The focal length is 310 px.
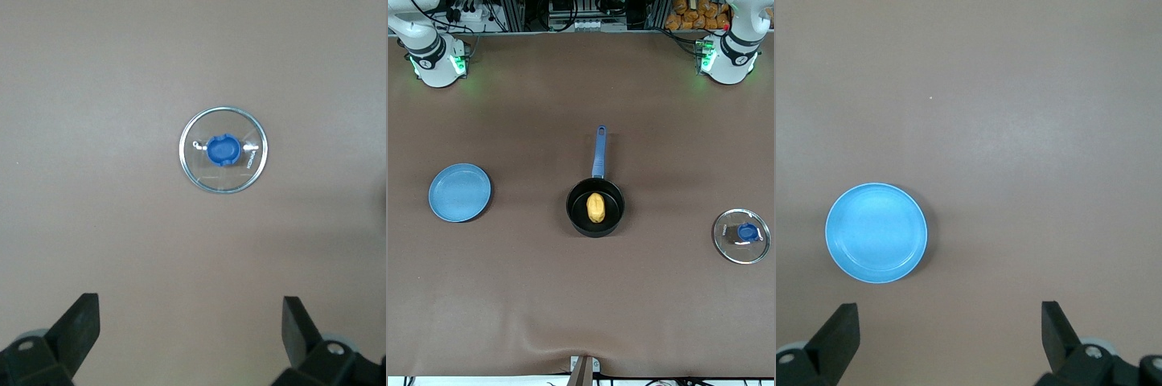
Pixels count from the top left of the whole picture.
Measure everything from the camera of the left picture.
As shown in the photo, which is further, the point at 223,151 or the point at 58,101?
the point at 58,101

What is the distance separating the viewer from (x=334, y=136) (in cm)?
59.1

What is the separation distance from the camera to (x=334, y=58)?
57.6cm

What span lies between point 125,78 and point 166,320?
506mm

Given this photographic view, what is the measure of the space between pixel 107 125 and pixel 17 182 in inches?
9.01

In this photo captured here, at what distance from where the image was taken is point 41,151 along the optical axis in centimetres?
65.5

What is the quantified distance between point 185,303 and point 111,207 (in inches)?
10.00

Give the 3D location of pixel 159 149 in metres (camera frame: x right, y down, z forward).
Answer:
(-0.066, -0.086, 0.629)

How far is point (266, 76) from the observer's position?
23.33 inches

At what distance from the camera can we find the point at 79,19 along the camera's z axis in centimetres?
61.8

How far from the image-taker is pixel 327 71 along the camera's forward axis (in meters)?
0.579

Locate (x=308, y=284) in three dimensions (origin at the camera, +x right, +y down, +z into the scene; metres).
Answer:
(0.238, 0.190, 0.627)

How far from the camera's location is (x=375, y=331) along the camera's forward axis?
0.623 m

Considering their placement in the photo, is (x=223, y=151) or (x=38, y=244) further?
(x=38, y=244)

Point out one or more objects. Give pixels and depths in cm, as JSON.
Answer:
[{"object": "lid", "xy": [223, 151], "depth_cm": 56.7}]

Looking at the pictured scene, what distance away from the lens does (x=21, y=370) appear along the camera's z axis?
96 millimetres
